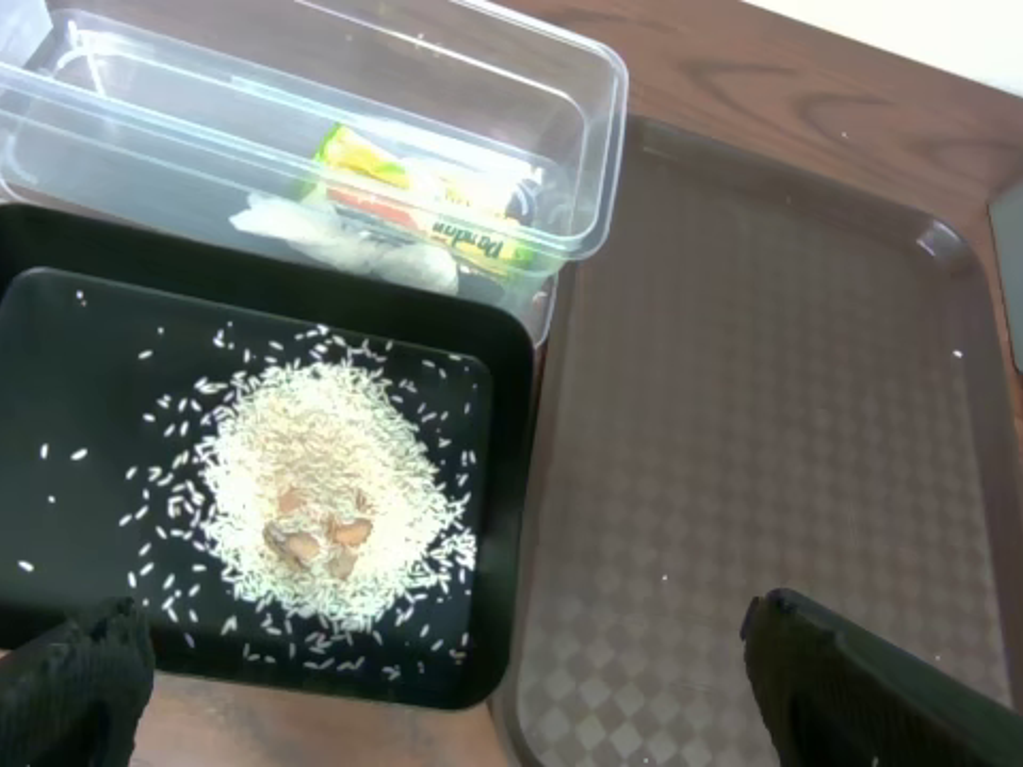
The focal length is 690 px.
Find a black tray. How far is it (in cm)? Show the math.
Position in the image: (62, 290)
Opposite edges: (149, 598), (197, 246)
Span in pixels = sqrt((197 - 149)**2 + (598 - 246)**2) = 355 px
Real span ~ 16.3 cm
Distance from the camera = focal length * real span / span in pixels = 690 * 16.3 / 355 = 31.7 cm
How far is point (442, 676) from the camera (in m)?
0.312
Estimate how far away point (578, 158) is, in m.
0.359
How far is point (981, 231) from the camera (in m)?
0.511
